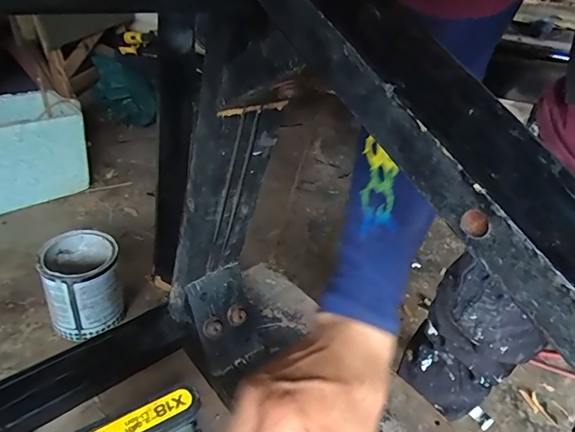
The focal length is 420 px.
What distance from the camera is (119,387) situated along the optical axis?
0.43 meters

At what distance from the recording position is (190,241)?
0.37m

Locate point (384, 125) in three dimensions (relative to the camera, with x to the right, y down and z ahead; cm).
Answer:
(4.2, -3.9, 17.9)

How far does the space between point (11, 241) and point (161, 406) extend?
1.15m

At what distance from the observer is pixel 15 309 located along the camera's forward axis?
1047 mm

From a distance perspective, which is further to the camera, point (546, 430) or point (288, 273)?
point (288, 273)

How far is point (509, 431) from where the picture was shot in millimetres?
913

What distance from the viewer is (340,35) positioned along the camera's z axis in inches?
7.19

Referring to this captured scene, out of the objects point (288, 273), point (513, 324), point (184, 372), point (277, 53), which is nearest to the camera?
point (277, 53)

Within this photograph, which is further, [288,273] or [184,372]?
[288,273]

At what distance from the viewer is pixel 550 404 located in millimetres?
985

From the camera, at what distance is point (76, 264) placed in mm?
1050

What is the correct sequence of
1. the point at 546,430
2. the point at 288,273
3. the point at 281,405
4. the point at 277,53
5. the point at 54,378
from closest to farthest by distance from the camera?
the point at 277,53 < the point at 281,405 < the point at 54,378 < the point at 546,430 < the point at 288,273

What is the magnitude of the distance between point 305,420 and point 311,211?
1.32m

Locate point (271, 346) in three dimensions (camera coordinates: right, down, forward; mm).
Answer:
(-19, 154, 491)

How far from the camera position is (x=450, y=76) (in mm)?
202

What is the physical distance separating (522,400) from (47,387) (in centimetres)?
101.7

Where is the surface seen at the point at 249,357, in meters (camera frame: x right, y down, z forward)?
(-0.042, 0.156, 0.458)

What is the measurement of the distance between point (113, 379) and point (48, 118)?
1224mm

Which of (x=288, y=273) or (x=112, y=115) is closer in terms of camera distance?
(x=288, y=273)

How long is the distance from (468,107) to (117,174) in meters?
1.65

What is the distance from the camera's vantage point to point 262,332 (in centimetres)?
50.9

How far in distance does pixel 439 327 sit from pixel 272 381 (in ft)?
1.31
